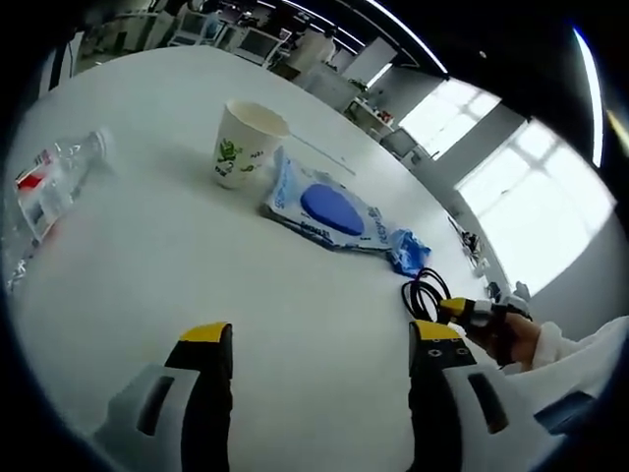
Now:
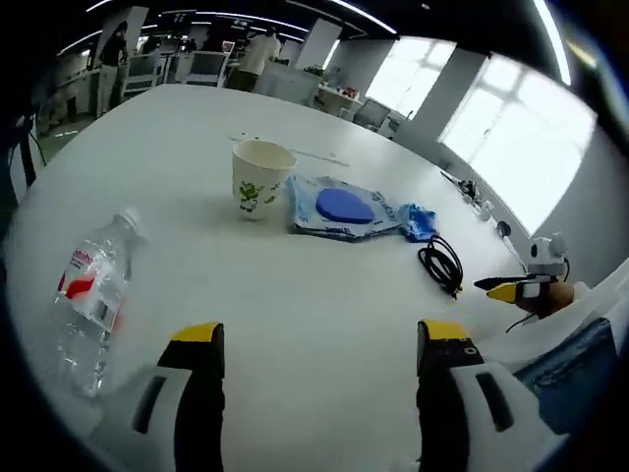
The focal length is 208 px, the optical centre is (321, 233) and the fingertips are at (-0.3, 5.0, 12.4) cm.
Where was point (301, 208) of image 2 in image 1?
[282, 193]
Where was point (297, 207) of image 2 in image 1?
[277, 190]
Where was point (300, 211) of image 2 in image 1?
[279, 195]
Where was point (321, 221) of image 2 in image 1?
[299, 214]
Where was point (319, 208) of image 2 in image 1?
[303, 201]
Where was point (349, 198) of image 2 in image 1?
[342, 202]
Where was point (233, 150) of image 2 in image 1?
[227, 104]
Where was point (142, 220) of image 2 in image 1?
[116, 149]
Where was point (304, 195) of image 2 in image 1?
[293, 181]
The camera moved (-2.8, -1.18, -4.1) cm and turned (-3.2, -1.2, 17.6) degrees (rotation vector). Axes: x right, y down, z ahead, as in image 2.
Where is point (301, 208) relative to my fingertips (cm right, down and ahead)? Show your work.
Match in image 1: (282, 193)
Lens distortion: small
Corrected for the turn = (282, 193) rotated by (3.2, 1.2, -17.6) degrees = (274, 194)
Disparity in x = 274 - 301 = -27 px
Pixels from centre = 274 - 321 = -47 px
Depth = (focal length * move right - pixels from centre * move ahead) / disparity = (208 * (-2.8) - (-47) * (-4.1)) / (-27) = (-582.4 - 192.7) / (-27) = -775.1 / (-27) = 28.7 cm
Right of the camera = (x - centre x) * depth / focal length = (301 - 321) * 28.7 / 208 = -2.8 cm
Down from the camera = (y - centre y) * depth / focal length = (208 - 233) * 28.7 / 208 = -3.4 cm
Offset = (right, down, depth) - fingertips = (-2.8, -3.4, 28.7) - (-0.3, 5.0, 12.4) = (-2.5, -8.4, 16.3) cm
Between the fingers? no
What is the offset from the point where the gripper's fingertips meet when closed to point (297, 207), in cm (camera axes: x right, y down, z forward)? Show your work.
Match in image 1: (277, 190)
Lens distortion: small
Corrected for the turn = (277, 190) rotated by (3.2, 1.2, -17.6) degrees = (268, 193)
Disparity in x = 268 - 297 = -29 px
Pixels from centre = 268 - 321 = -53 px
Depth = (focal length * move right - pixels from centre * move ahead) / disparity = (208 * (-2.8) - (-53) * (-4.1)) / (-29) = (-582.4 - 217.3) / (-29) = -799.7 / (-29) = 27.6 cm
Right of the camera = (x - centre x) * depth / focal length = (297 - 321) * 27.6 / 208 = -3.2 cm
Down from the camera = (y - centre y) * depth / focal length = (207 - 233) * 27.6 / 208 = -3.5 cm
Offset = (right, down, depth) - fingertips = (-3.2, -3.5, 27.6) - (-0.3, 5.0, 12.4) = (-2.9, -8.5, 15.2) cm
Between the fingers? no
